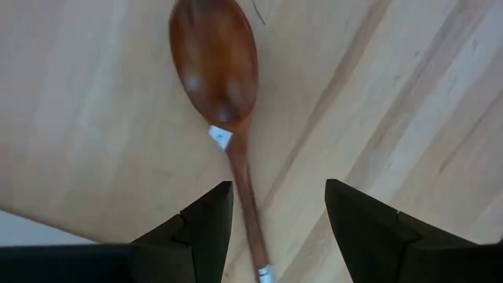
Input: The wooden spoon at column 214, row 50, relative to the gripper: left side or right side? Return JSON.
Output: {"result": "left"}
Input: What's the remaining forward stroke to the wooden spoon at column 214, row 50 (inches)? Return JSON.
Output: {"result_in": 1.4}
